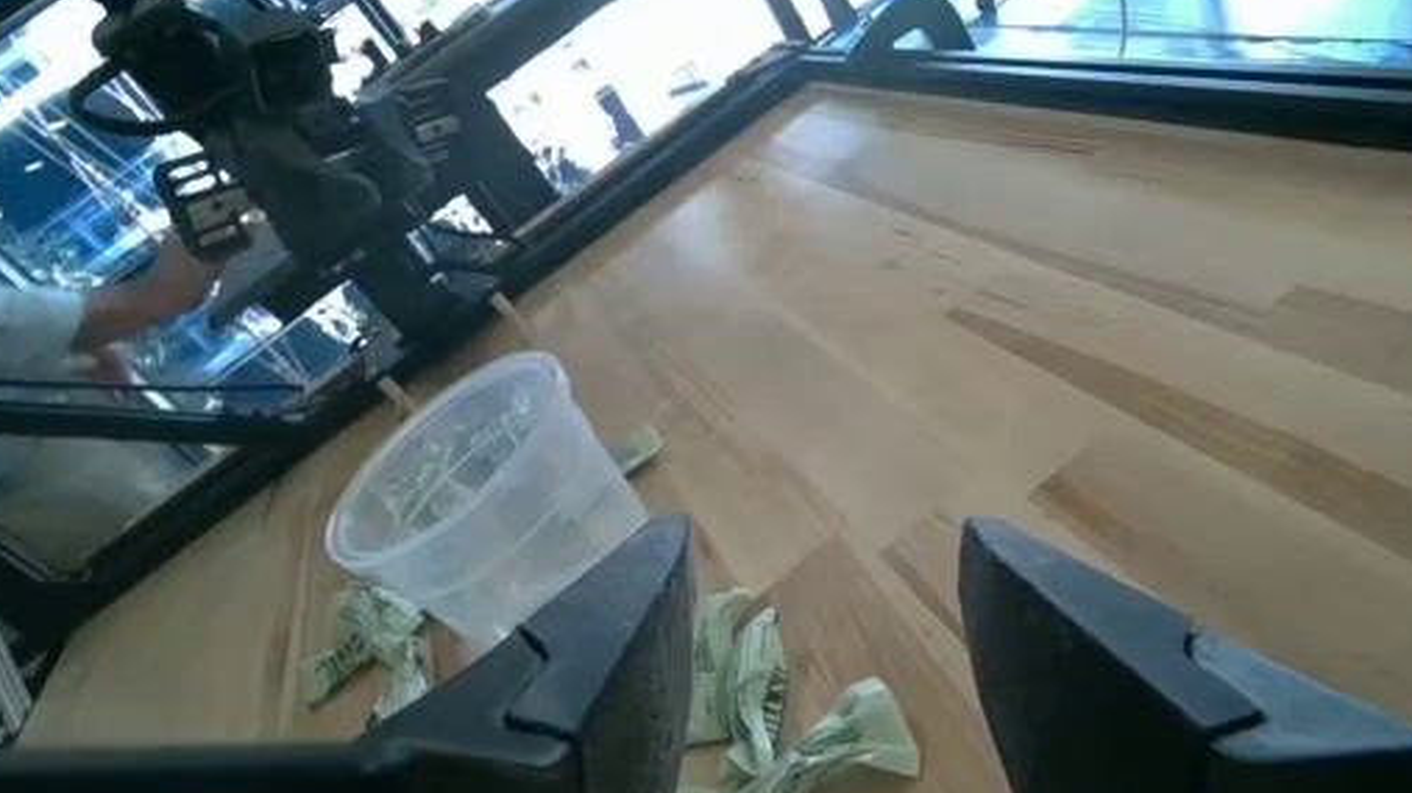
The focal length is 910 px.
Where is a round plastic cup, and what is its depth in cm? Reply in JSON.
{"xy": [488, 505], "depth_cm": 28.1}
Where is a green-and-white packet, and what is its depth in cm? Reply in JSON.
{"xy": [859, 735], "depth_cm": 24.0}
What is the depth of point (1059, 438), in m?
0.299
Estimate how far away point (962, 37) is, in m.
0.623
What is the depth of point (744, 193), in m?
0.622
